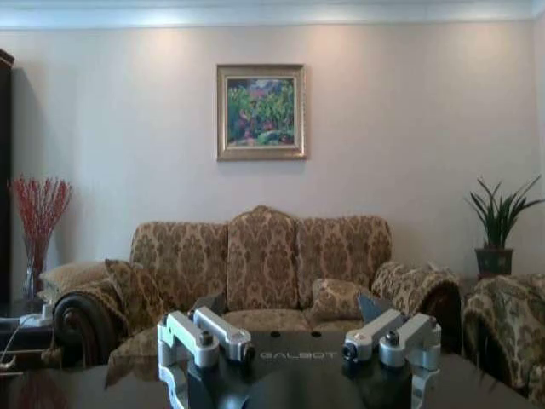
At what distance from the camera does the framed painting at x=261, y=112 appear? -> About 2.51 metres.
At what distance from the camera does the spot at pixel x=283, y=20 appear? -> About 2.56 metres.
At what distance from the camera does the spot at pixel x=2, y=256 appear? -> About 2.30 metres.
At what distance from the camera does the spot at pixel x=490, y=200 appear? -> About 2.30 metres.
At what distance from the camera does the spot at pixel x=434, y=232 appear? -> About 2.49 metres.
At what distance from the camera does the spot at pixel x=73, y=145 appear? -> About 2.45 metres.
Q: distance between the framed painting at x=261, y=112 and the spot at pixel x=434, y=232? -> About 1.77 metres.
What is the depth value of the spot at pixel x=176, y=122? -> About 2.49 metres.
